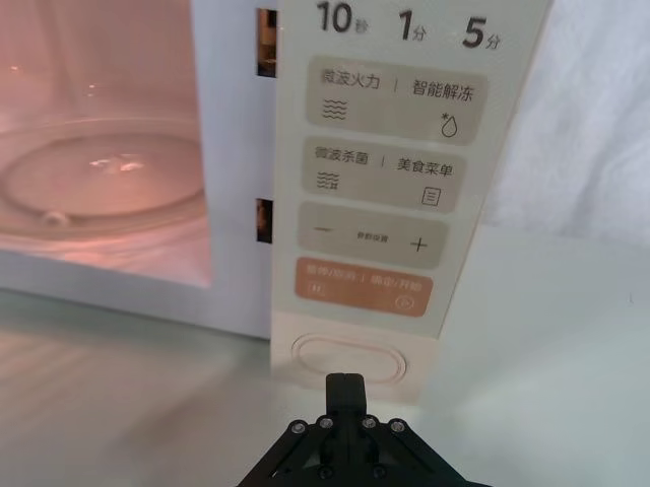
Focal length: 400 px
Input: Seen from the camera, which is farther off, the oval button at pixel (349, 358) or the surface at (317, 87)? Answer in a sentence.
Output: Seen from the camera, of the oval button at pixel (349, 358) and the surface at (317, 87) the further one is the oval button at pixel (349, 358).
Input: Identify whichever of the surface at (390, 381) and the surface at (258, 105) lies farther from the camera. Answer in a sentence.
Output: Of the surface at (390, 381) and the surface at (258, 105), the more distant from the viewpoint is the surface at (390, 381).
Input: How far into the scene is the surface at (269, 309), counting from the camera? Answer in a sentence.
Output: The picture puts the surface at (269, 309) at a depth of 7.8 in.
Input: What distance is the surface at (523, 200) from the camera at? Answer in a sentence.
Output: The surface at (523, 200) lies at roughly 19.1 in from the camera.
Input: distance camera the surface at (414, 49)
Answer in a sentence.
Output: The surface at (414, 49) is at a depth of 4.8 in.
